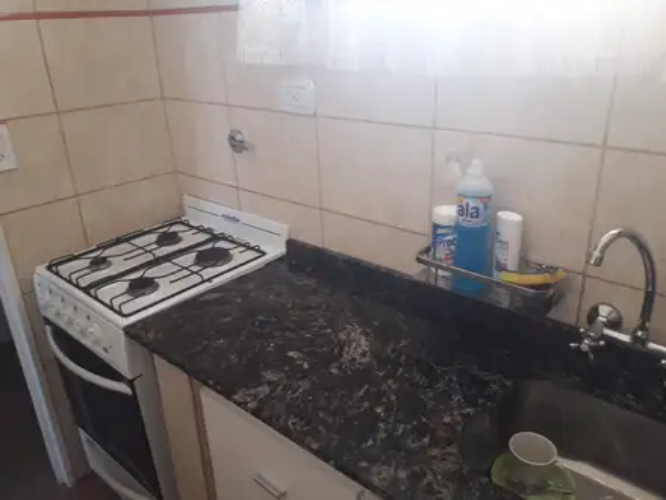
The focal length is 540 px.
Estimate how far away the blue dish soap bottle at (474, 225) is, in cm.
110.9
